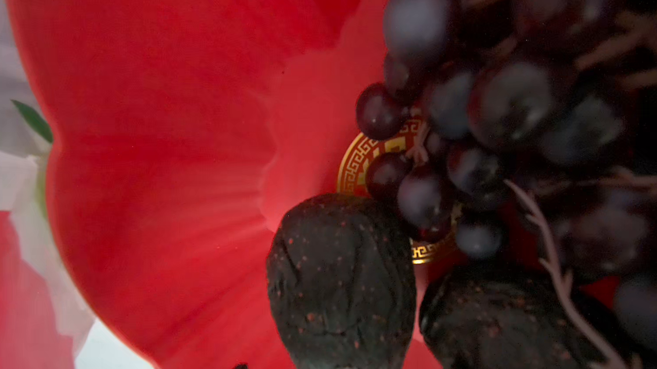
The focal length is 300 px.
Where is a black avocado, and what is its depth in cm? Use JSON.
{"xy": [339, 311], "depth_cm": 9.1}
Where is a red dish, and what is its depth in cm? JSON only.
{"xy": [161, 146], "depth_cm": 11.5}
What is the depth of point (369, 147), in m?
0.120
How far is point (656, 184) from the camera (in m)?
0.062
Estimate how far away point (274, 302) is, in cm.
10.2
